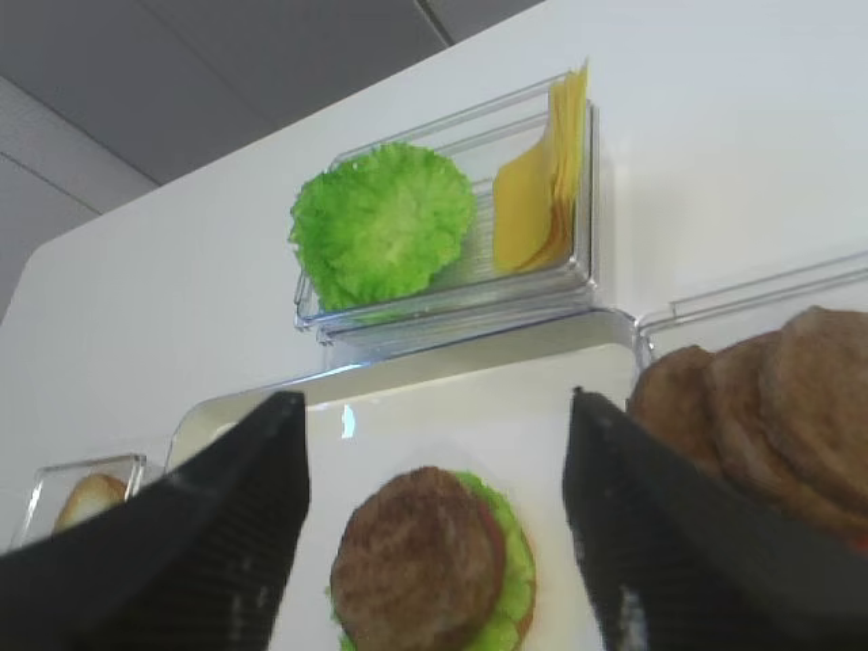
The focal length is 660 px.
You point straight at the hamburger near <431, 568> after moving 0cm to the left and 17cm down.
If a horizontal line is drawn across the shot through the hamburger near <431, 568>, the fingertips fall above it.
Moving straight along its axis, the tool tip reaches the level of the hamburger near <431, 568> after 15cm.
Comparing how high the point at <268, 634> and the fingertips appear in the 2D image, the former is lower.
